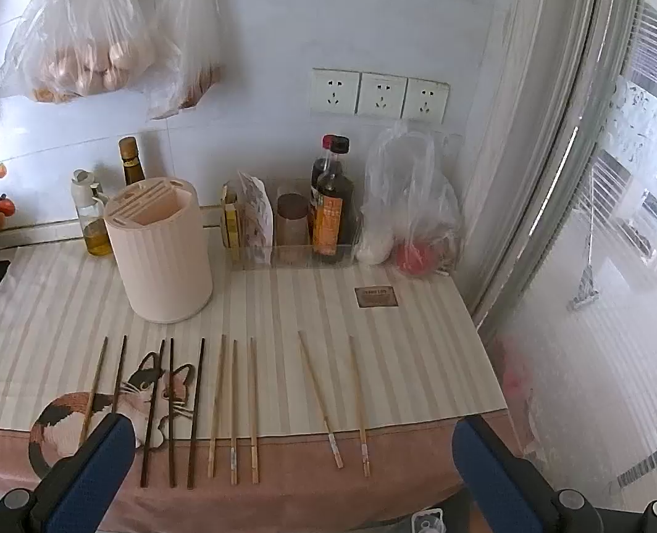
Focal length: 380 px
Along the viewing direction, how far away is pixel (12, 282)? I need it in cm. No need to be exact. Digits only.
63
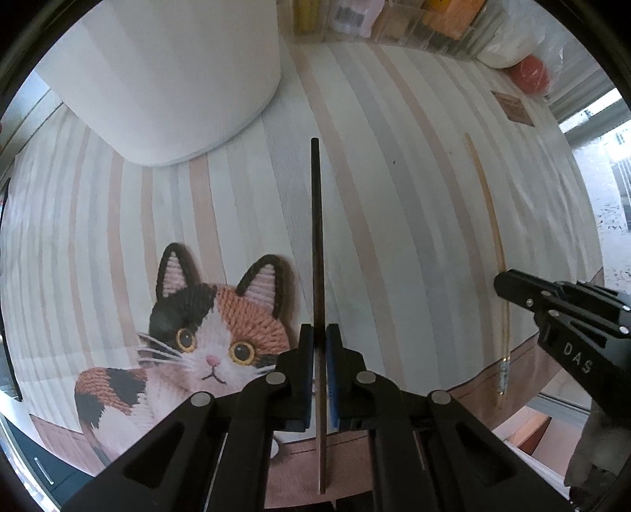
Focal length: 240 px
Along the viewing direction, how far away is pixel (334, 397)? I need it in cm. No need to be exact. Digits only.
7
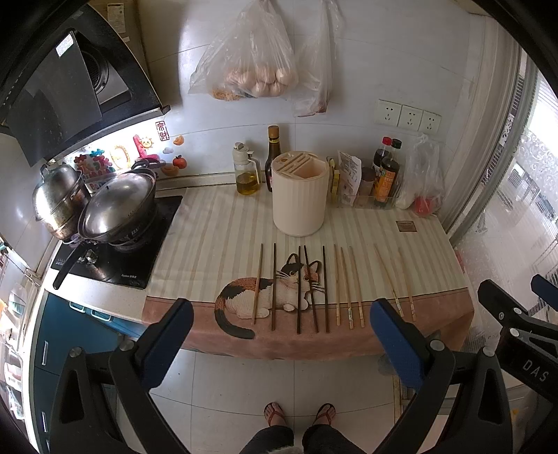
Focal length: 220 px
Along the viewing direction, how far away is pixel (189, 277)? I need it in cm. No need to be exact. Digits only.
55
